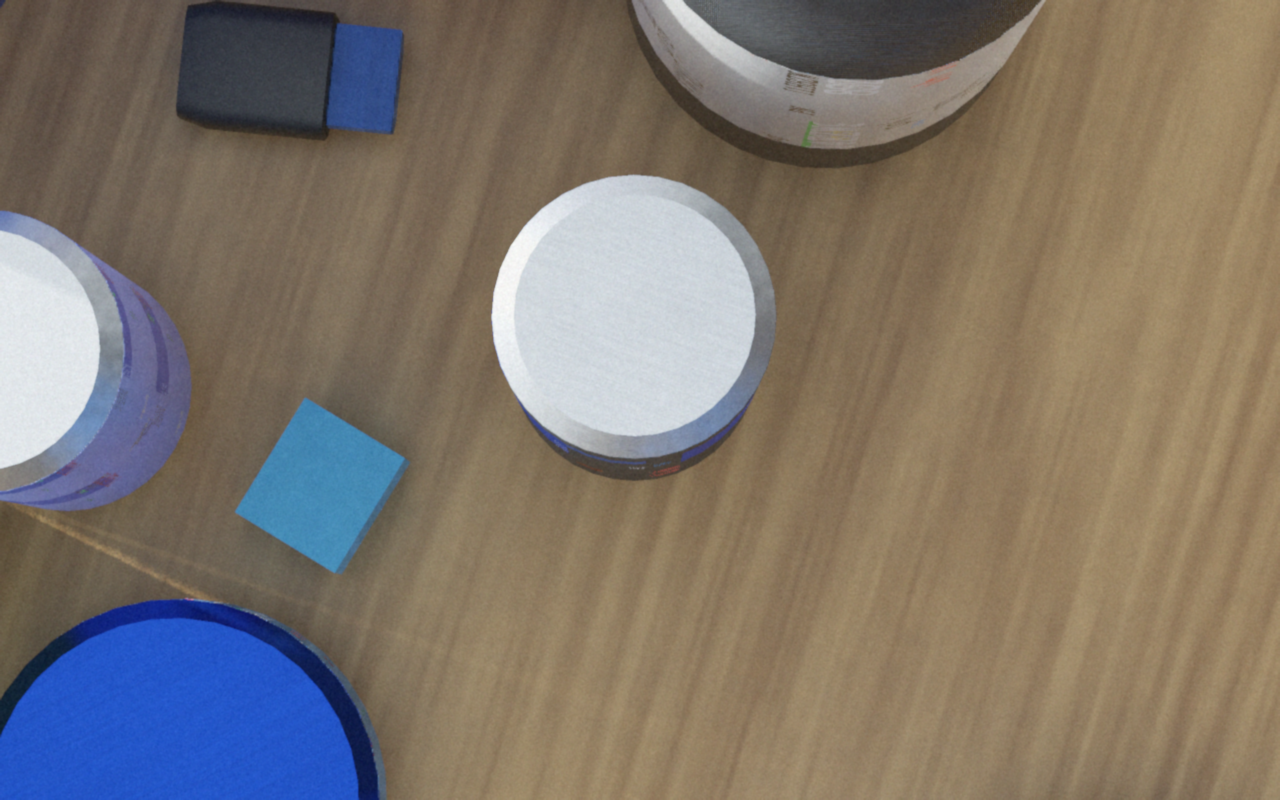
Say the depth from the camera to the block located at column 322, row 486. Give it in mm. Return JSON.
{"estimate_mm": 933}
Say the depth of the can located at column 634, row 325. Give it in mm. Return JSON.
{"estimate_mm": 823}
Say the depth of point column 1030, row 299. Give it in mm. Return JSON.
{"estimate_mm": 958}
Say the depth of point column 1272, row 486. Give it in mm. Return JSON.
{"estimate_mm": 956}
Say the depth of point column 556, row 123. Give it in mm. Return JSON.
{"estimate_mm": 960}
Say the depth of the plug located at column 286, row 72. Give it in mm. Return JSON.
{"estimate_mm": 944}
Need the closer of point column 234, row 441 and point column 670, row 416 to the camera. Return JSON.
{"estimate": "point column 670, row 416"}
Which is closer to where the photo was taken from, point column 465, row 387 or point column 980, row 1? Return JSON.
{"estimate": "point column 980, row 1"}
